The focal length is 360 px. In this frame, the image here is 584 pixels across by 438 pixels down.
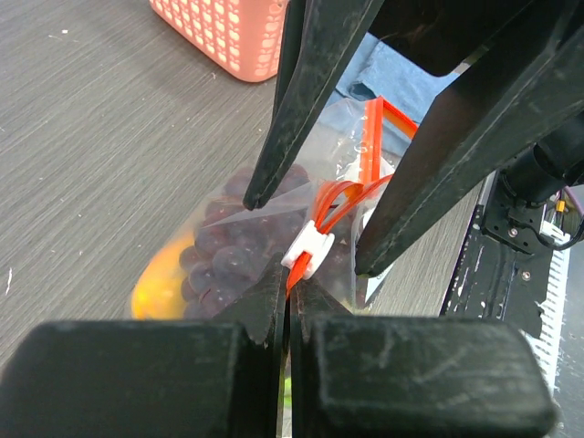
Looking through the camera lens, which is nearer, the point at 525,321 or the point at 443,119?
the point at 443,119

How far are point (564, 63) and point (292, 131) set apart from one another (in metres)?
0.058

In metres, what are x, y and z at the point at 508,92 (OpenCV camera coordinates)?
(0.045, -0.027, 0.074)

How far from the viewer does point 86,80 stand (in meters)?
0.450

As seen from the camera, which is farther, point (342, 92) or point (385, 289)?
point (342, 92)

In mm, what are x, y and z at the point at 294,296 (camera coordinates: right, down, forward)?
(1, 21, 98)

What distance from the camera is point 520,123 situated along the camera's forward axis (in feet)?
0.251

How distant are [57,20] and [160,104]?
8.15 inches

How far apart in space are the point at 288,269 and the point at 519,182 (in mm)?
457

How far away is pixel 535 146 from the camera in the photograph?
0.443 metres

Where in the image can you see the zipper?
(342, 196)

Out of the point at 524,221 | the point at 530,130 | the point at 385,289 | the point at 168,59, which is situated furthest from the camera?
the point at 168,59

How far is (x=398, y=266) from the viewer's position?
40.5cm

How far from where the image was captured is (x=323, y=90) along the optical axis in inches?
3.24

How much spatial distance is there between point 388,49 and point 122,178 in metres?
0.410

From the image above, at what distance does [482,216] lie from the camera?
0.462m

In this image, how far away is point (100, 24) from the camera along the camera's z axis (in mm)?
503

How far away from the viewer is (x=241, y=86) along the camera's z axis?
19.46 inches
